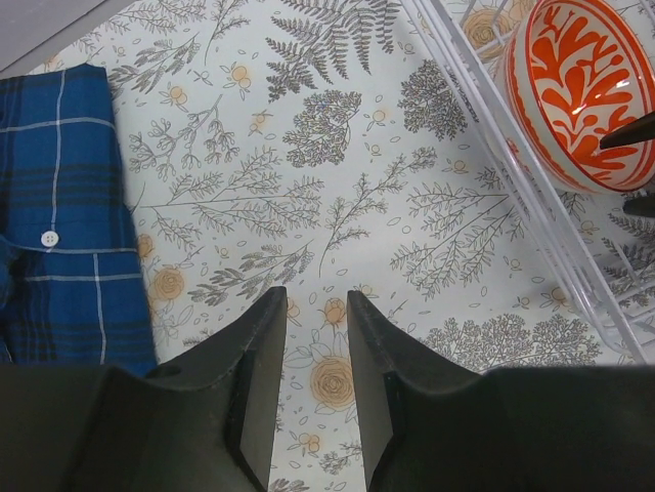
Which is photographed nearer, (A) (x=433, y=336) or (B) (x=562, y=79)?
(B) (x=562, y=79)

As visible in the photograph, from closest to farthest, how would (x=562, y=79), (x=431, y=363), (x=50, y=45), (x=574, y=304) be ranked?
1. (x=431, y=363)
2. (x=562, y=79)
3. (x=574, y=304)
4. (x=50, y=45)

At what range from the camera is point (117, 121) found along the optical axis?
34.9cm

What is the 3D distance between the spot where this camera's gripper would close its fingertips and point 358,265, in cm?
16.5

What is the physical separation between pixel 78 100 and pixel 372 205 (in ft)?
0.830

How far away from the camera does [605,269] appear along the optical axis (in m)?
0.282

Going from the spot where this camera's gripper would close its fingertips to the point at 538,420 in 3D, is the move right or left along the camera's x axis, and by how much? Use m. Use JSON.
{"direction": "right", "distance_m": 0.019}

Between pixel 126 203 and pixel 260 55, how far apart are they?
0.554 feet

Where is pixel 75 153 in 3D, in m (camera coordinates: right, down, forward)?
(-0.196, -0.077, 0.319)

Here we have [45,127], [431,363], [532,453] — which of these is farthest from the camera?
[45,127]

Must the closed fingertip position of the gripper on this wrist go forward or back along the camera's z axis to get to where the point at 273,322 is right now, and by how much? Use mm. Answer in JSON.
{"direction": "back", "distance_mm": 39}

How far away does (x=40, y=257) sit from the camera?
31.4 centimetres

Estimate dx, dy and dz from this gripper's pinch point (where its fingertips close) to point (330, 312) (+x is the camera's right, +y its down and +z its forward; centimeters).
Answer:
(1.0, 3.1, 16.5)

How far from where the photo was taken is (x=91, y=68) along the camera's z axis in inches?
12.94

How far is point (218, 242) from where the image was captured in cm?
33.1

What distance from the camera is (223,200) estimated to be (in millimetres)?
331

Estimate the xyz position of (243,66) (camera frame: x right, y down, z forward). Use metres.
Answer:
(-0.063, -0.152, 0.330)

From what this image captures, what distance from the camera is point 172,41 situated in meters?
0.342

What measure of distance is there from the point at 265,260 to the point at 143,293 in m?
0.107

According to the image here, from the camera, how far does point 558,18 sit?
0.227 metres

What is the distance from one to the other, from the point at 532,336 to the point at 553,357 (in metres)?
0.020

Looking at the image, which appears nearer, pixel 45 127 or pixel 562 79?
pixel 562 79

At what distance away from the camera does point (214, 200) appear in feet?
1.090

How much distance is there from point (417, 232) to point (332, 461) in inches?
7.48

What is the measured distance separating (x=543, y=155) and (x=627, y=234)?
13.6cm

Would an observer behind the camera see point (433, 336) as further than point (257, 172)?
No

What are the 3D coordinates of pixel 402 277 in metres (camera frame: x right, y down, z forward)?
(0.063, 0.021, 0.306)
